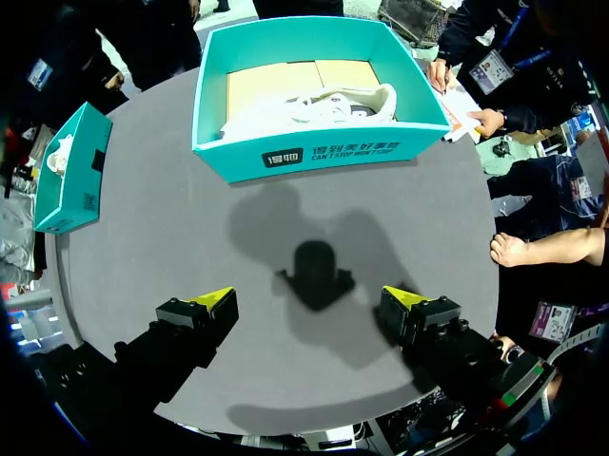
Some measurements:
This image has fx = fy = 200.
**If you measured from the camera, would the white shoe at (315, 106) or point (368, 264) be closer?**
The white shoe at (315, 106).

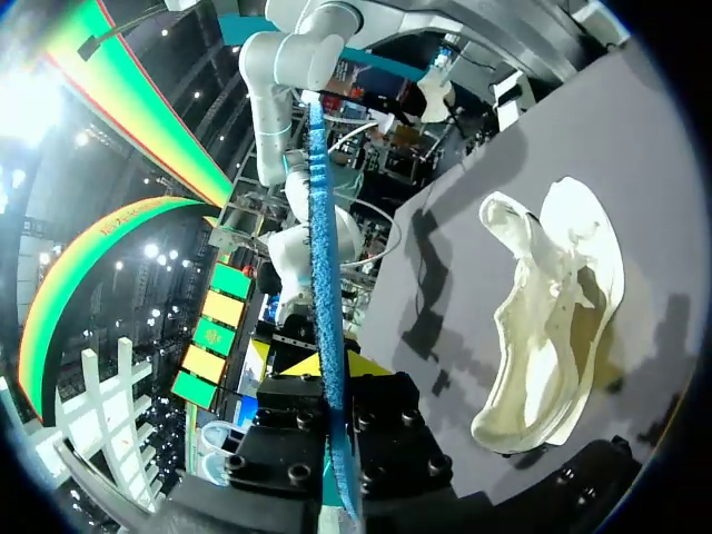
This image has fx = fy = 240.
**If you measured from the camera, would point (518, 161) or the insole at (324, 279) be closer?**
The insole at (324, 279).

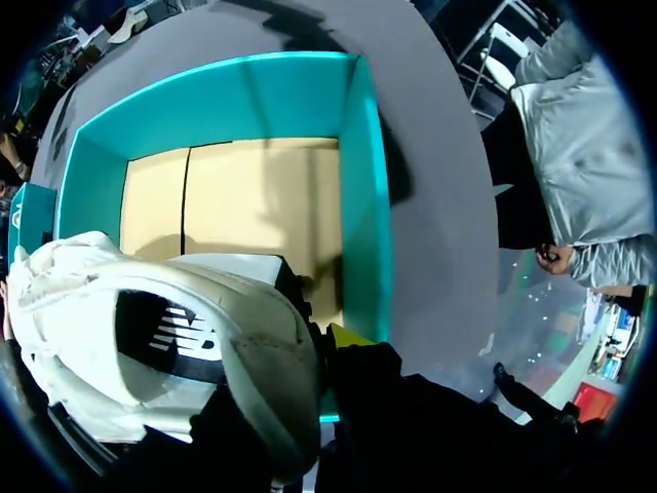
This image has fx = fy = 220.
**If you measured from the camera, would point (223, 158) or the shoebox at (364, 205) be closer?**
The shoebox at (364, 205).

